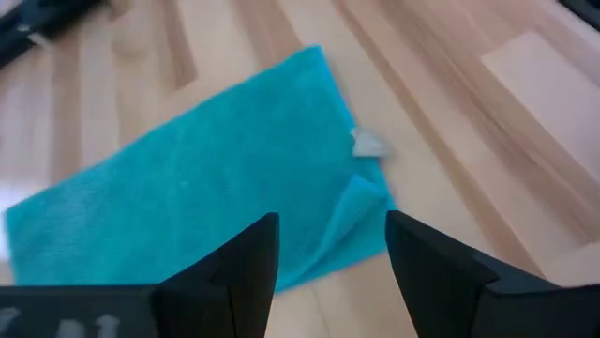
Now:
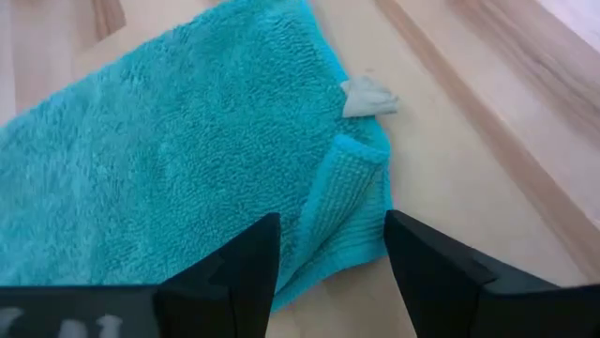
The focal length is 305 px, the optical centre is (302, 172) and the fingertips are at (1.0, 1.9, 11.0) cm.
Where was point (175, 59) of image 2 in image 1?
[236, 109]
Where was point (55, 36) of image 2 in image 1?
[146, 83]
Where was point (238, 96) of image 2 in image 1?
[280, 136]
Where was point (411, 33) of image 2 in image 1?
[402, 94]
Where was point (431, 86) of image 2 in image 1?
[414, 135]
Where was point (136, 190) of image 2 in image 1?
[206, 202]
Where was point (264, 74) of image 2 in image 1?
[299, 122]
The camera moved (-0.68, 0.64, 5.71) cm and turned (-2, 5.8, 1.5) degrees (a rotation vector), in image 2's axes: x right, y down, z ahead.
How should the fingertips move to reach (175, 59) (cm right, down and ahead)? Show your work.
Match in image 1: (236, 109)
Lens distortion: small
Corrected for the turn = (236, 109) rotated by (2, -5.8, -1.5) degrees = (200, 98)
Shift in y = 98 − 59 = 39 px
Pixels from centre = 98 − 172 = -74 px
Depth = (focal length × move down − pixels from centre × move ahead) / shift = (305 × 0.64 − (-74) × 5.71) / 39 = (195.2 − (-422.54)) / 39 = 617.74 / 39 = 15.8 cm
Right of the camera = (x − centre x) × depth / focal length = (175 − 302) × 15.8 / 305 = -6.6 cm
Down from the camera = (y − centre y) × depth / focal length = (59 − 172) × 15.8 / 305 = -5.9 cm
Offset = (right, down, depth) − fingertips = (-6.6, -5.9, 15.8) − (1.0, 1.9, 11.0) = (-7.6, -7.8, 4.8) cm
If I closed now, would that point be between the fingertips? no
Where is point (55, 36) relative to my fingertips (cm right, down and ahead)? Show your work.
Match in image 1: (146, 83)
Lens distortion: small
Corrected for the turn = (146, 83) rotated by (2, -5.8, -1.5) degrees = (100, 70)
Shift in x = 100 − 55 = 45 px
Pixels from centre = 100 − 302 = -202 px
Depth = (focal length × move right − pixels from centre × move ahead) / shift = (305 × (-0.68) − (-202) × 5.71) / 45 = (-207.4 − (-1153.42)) / 45 = 946.02 / 45 = 21.0 cm
Right of the camera ≈ -17.3 cm
Down from the camera ≈ -9.5 cm
Offset = (right, down, depth) − fingertips = (-17.3, -9.5, 21.0) − (1.0, 1.9, 11.0) = (-18.3, -11.4, 10.0) cm
If I closed now, would that point be between the fingertips? no
